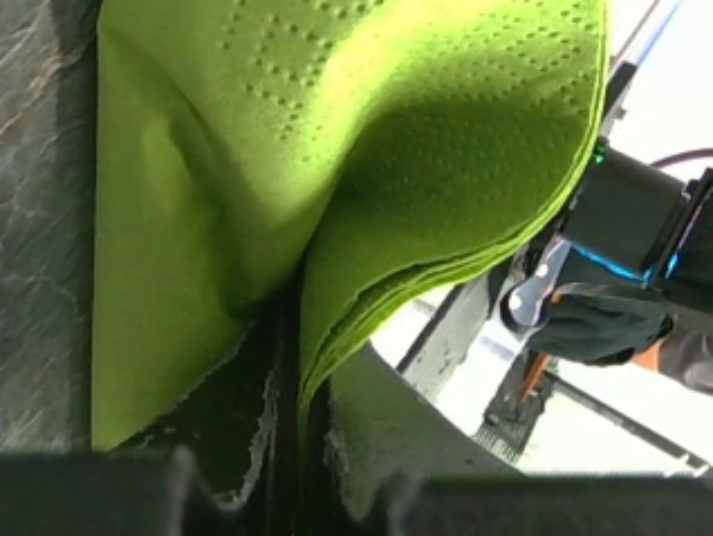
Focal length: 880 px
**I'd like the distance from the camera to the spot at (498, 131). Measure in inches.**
From the lens, the spot at (498, 131) is about 3.8in away.

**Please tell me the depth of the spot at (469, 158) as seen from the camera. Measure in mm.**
The range from the camera to the spot at (469, 158) is 99mm.

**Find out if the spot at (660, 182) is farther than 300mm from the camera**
yes

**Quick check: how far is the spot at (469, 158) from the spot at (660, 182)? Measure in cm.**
The estimated distance from the spot at (660, 182) to the spot at (469, 158) is 44.0cm.

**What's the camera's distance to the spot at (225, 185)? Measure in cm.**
The depth of the spot at (225, 185) is 9.8cm.

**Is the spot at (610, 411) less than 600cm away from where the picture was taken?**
yes

